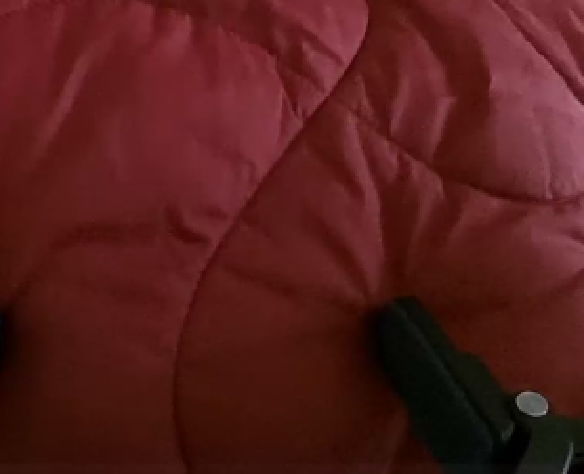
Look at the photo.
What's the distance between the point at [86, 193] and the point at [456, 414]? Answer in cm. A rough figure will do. 10
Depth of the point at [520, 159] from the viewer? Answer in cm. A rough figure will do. 15
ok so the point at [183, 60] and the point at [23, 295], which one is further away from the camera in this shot point at [183, 60]
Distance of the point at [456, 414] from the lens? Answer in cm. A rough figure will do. 9
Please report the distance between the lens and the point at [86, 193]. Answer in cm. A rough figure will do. 12
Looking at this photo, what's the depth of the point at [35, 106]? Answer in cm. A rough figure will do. 13
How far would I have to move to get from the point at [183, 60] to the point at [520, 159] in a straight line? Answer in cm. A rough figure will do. 11
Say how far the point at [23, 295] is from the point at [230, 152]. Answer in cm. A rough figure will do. 7
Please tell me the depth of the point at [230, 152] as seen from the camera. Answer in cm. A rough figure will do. 13
